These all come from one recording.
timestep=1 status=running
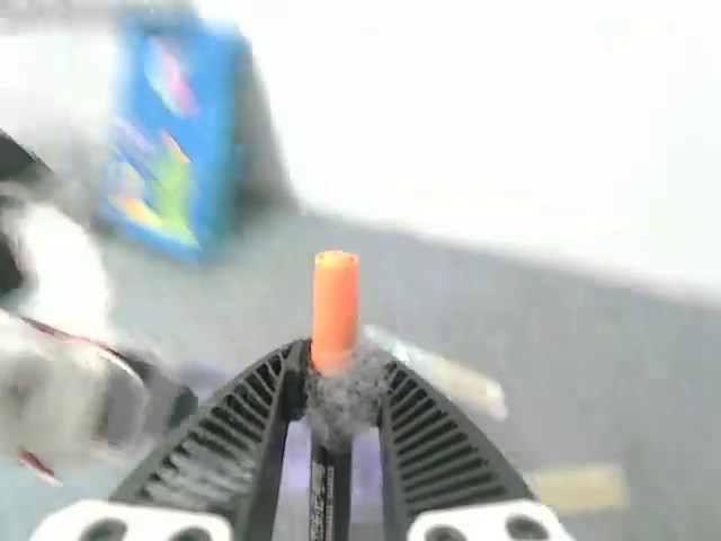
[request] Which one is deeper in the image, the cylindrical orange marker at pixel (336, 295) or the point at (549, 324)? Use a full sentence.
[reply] Comparing how far the point at (549, 324) and the cylindrical orange marker at pixel (336, 295) are from the camera, the farther is the point at (549, 324).
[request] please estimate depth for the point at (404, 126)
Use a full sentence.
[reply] The point at (404, 126) sits 537 mm from the camera.
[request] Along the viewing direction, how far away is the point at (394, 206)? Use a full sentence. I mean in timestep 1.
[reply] The point at (394, 206) lies at roughly 612 mm from the camera.
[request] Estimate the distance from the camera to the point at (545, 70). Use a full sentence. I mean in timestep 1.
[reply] The point at (545, 70) appears at a camera distance of 433 mm.
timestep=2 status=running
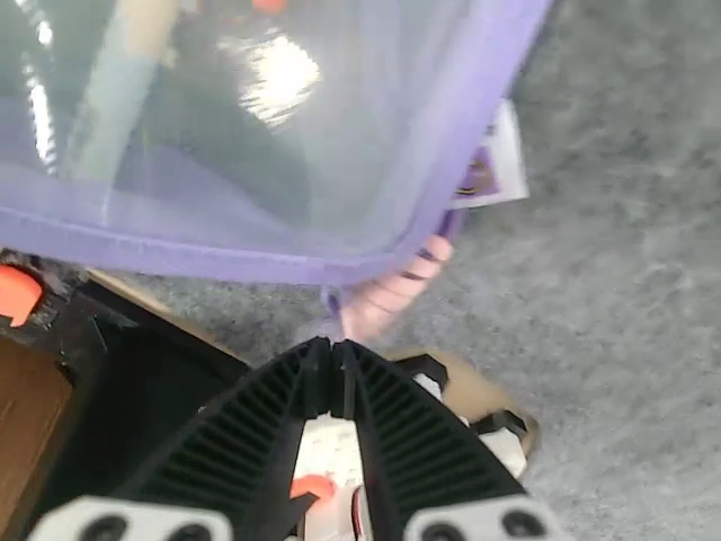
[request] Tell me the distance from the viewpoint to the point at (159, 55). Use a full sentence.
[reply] The point at (159, 55) is at a depth of 129 mm.
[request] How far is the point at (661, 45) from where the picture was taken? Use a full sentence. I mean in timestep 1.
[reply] Along the camera's viewing axis, the point at (661, 45) is 378 mm out.
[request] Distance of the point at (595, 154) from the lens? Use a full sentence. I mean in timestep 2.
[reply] The point at (595, 154) appears at a camera distance of 150 mm.
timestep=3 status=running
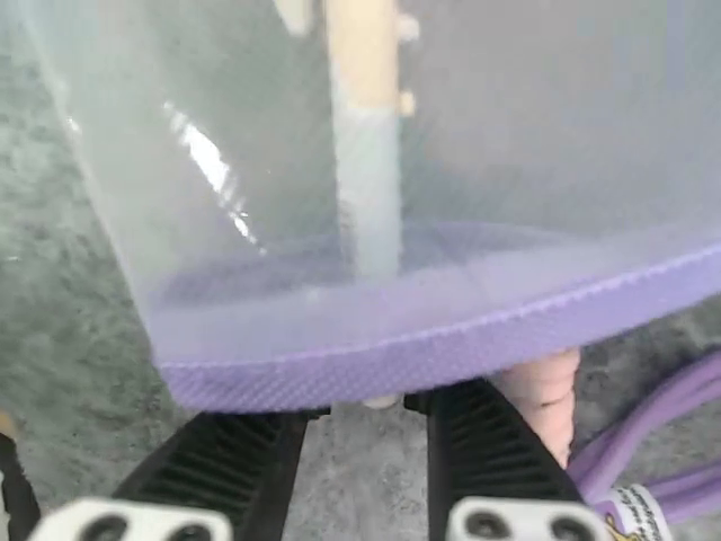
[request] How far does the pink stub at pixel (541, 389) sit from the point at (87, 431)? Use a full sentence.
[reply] The Euclidean distance from the point at (87, 431) to the pink stub at pixel (541, 389) measures 112 mm.
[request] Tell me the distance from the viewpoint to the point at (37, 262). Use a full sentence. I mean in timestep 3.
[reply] The camera depth at the point at (37, 262) is 111 mm.
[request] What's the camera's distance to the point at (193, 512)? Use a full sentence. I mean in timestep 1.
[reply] In camera coordinates, the point at (193, 512) has a depth of 76 mm.
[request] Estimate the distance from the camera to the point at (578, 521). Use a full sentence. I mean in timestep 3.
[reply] The point at (578, 521) lies at roughly 75 mm from the camera.
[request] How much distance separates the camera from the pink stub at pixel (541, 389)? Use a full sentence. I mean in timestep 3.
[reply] The pink stub at pixel (541, 389) sits 116 mm from the camera.
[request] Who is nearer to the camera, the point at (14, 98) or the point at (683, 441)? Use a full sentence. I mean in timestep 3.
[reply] Weighing the point at (14, 98) against the point at (683, 441) for camera distance, the nearer is the point at (14, 98).
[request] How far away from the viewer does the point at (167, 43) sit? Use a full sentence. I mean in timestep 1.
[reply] From the lens, the point at (167, 43) is about 617 mm away.
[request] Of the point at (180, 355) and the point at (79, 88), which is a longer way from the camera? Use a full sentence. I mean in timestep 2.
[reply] Between the point at (180, 355) and the point at (79, 88), the more distant from the lens is the point at (180, 355).
